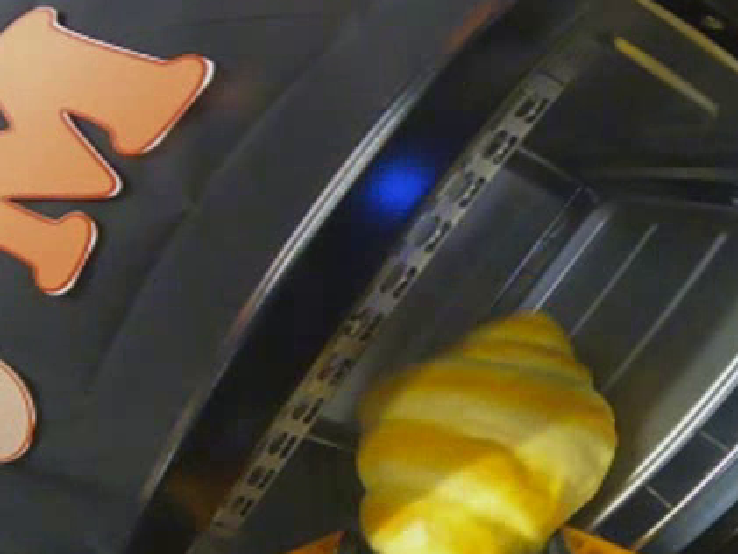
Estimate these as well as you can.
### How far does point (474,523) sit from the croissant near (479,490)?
The segment joining the croissant near (479,490) and point (474,523) has a length of 0.009 m.

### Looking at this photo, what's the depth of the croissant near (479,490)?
Seen from the camera, the croissant near (479,490) lies at a depth of 0.119 m.

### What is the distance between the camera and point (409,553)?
In this image, the depth of point (409,553) is roughly 0.116 m.

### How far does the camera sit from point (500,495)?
From where the picture was taken, point (500,495) is about 0.119 m away.

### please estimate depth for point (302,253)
From the lens, point (302,253) is about 0.111 m away.

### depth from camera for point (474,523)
From where the picture was taken, point (474,523) is about 0.117 m away.

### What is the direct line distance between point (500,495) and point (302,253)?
Point (302,253) lies at a distance from point (500,495) of about 0.075 m.

